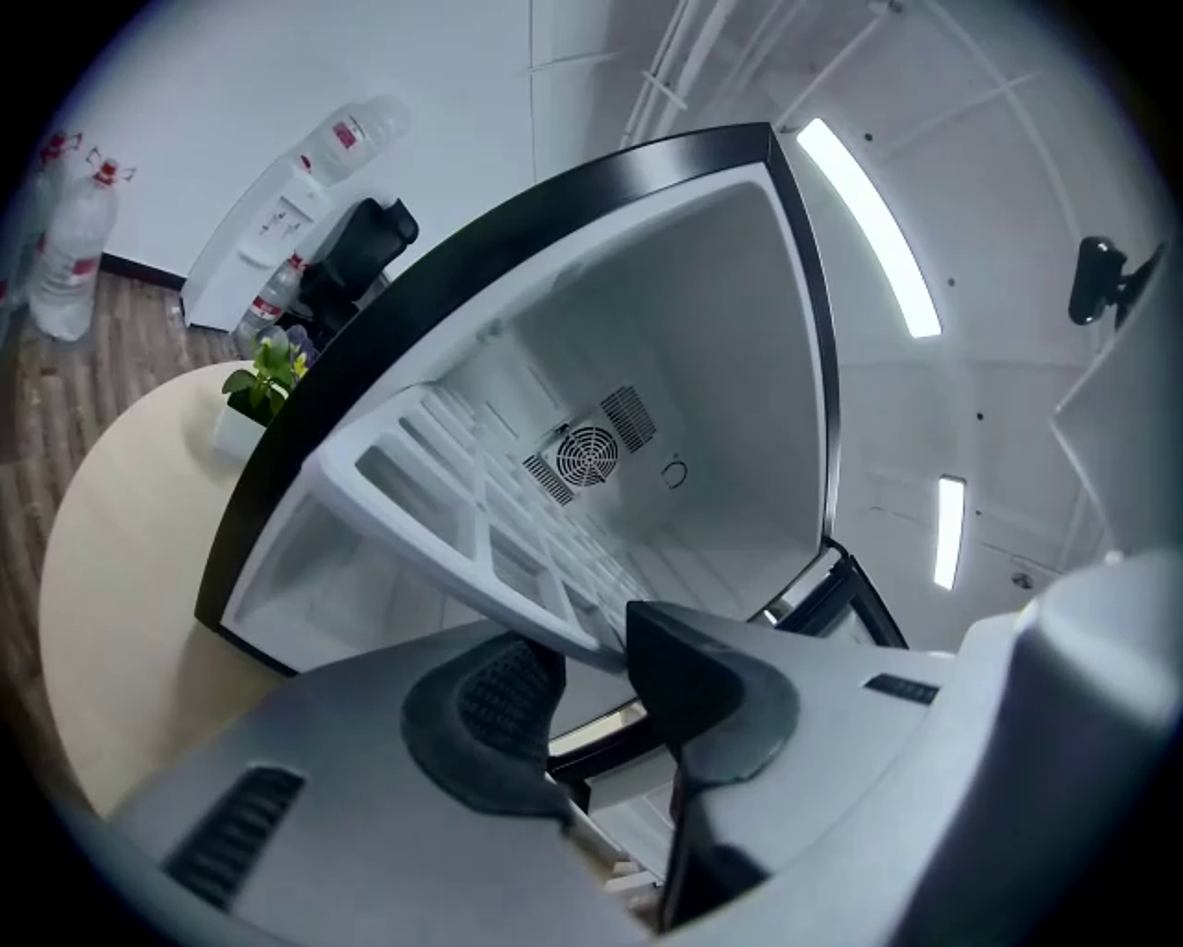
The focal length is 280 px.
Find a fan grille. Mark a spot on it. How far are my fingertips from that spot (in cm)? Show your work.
Where the fingertips would meet: at (611, 599), depth ≈ 11.0 cm
Fan grille: at (585, 459), depth ≈ 34.7 cm
Forward = object depth - fingertip depth = 34.7 - 11.0 = 23.7 cm
Right of the fingertips ≈ -1.7 cm
Down from the fingertips ≈ -6.9 cm
Total distance = √(forward² + right² + down²) = √(23.7² + (-1.7)² + (-6.9)²) = 24.7 cm
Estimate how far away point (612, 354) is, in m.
0.303
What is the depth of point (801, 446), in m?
0.199
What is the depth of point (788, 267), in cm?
11.1
